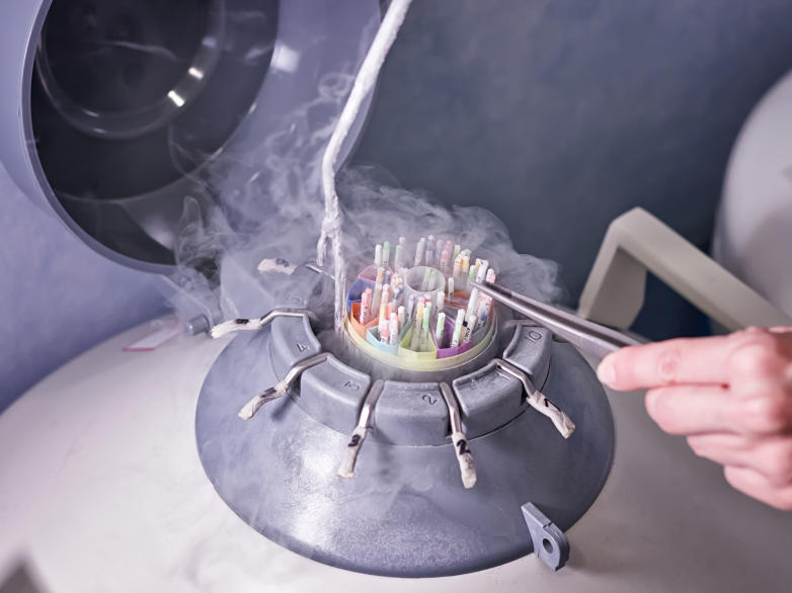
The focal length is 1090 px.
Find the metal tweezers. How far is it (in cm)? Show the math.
Location: (563, 322)
Edge pixels: (476, 285), (640, 344)
Apparent span = sqrt((640 - 476)**2 + (344 - 285)**2) = 174 px
Physical span ~ 9.2 cm
Depth = focal length * physical span / apparent span = 1090 * 9.2 / 174 = 57.6 cm
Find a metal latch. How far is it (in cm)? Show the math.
Location: (546, 537)
Edge pixels: (526, 503), (562, 566)
Apparent span = sqrt((562 - 526)**2 + (566 - 503)**2) = 73 px
Physical span ~ 3.7 cm
Depth = focal length * physical span / apparent span = 1090 * 3.7 / 73 = 55.2 cm
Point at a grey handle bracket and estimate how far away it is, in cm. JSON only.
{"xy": [672, 268], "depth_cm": 75.6}
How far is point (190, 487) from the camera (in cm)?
57.9
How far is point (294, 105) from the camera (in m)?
0.686
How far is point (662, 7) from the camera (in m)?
0.926
